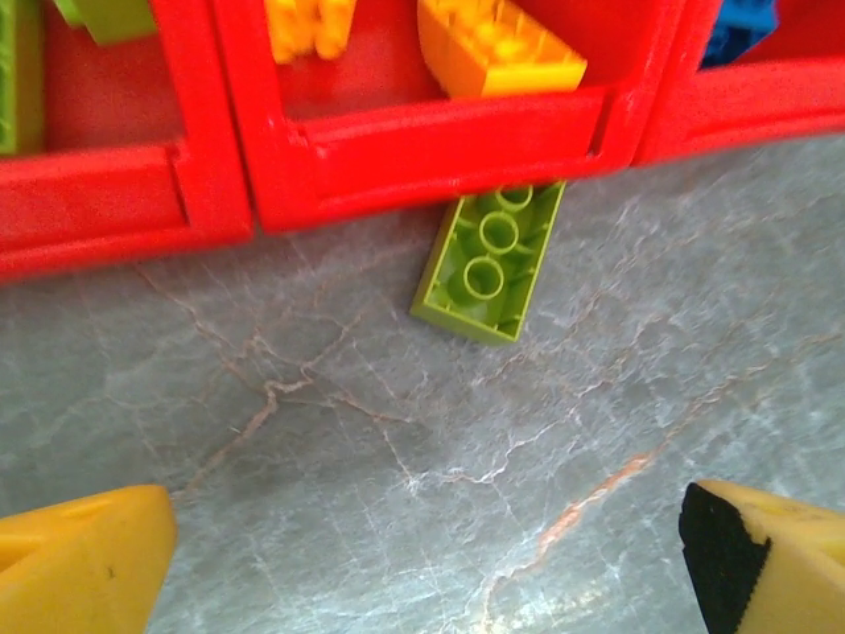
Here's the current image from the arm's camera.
Input: Would light from a torch held at the green lego at pixel column 473, row 293 have to travel left or right across the picture to reach the green brick at pixel column 112, row 20?
Output: left
Input: A vertical line sweeps across the photo from right to left. Which does it reach last, the green lego at pixel column 473, row 293 or the green brick at pixel column 112, row 20?
Output: the green brick
Input: Cutting away the image from the bottom up, is the green lego at pixel column 473, row 293 gone before the green brick at pixel column 112, row 20?
Output: yes
